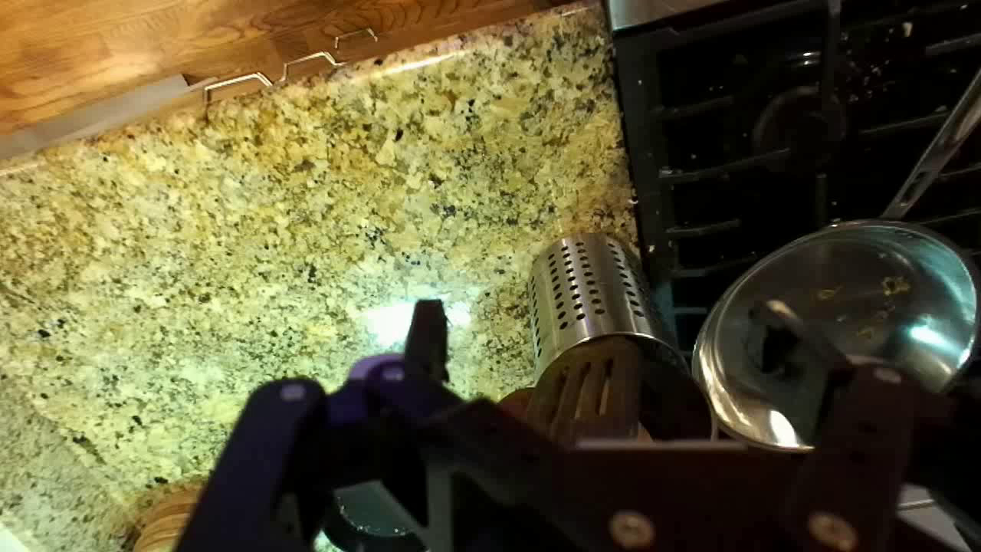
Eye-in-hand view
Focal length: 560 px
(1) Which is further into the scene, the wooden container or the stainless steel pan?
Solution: wooden container
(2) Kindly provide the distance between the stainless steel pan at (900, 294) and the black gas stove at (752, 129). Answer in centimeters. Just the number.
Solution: 23.6
